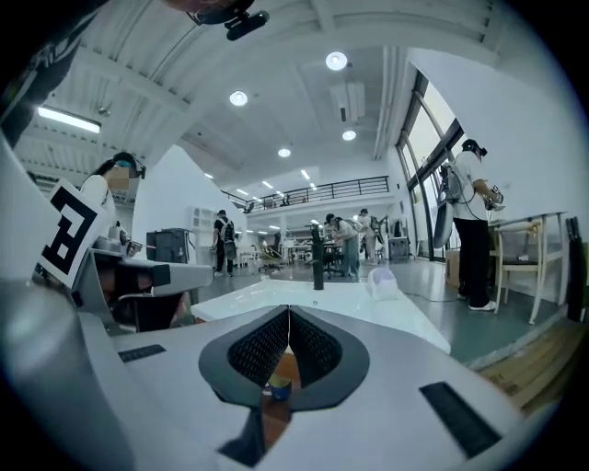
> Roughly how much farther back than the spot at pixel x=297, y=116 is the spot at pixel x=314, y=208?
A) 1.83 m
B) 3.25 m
A
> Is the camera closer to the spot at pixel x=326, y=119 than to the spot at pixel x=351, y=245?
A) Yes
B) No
B
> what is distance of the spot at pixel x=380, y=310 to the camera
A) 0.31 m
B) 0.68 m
A
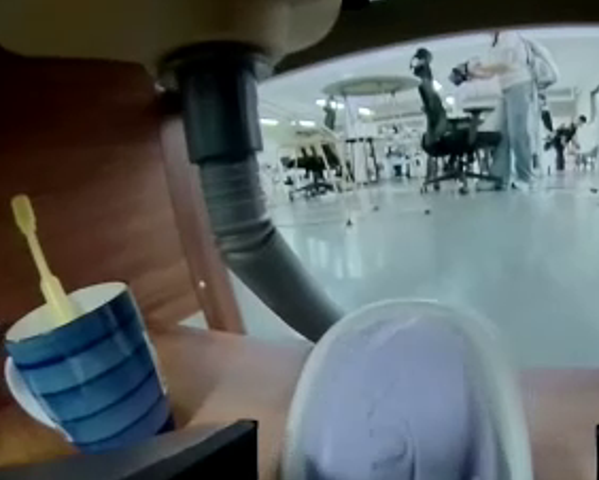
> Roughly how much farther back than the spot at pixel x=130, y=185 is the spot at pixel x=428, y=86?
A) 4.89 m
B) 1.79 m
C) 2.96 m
B
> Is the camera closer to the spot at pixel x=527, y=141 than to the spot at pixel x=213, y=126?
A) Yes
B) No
B
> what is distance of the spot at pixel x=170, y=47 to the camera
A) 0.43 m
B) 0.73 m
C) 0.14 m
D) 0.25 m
C
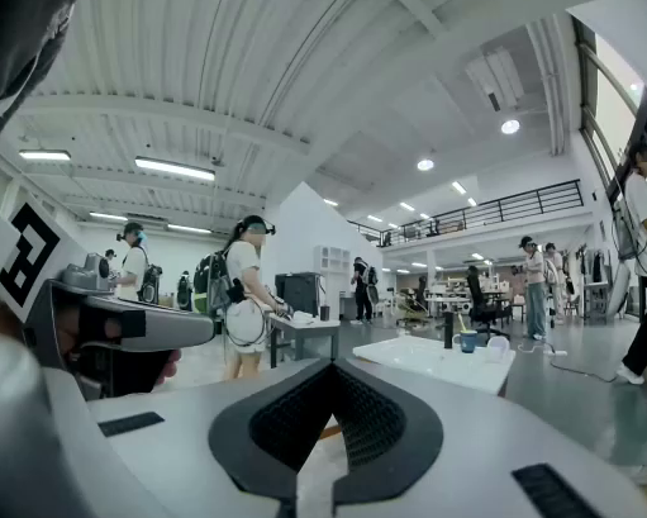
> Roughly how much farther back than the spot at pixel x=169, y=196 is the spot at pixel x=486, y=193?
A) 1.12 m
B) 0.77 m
A
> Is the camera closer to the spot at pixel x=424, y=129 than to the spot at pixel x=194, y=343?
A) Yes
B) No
B
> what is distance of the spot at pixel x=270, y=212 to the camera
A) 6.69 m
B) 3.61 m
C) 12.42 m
B
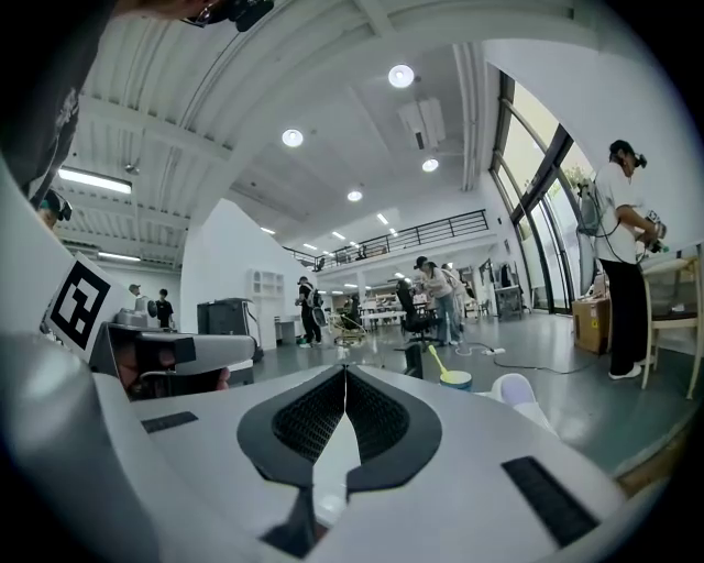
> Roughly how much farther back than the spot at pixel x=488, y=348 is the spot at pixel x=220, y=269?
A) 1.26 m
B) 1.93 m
A
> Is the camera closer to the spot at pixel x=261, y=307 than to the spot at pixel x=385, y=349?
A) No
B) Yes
A
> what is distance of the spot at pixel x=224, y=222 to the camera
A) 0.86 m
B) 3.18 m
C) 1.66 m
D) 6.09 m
B
